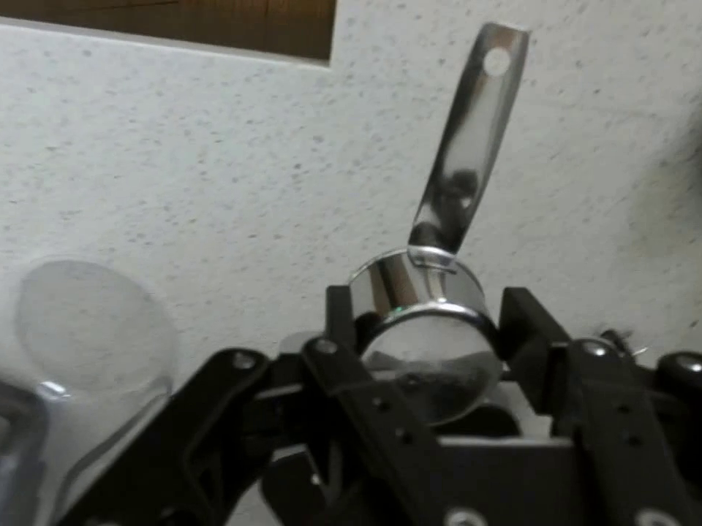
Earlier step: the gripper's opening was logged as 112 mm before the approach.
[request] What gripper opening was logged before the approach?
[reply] 112 mm
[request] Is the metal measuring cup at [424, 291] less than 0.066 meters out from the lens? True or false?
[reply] false
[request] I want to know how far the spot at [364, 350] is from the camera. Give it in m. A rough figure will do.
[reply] 0.16 meters
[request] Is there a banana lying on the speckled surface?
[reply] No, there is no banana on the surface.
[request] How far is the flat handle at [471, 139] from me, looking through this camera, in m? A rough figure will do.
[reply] 0.16 meters
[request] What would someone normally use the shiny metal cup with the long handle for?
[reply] Measuring or scooping ingredients
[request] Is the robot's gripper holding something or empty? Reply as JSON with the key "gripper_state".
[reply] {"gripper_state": "holding something"}
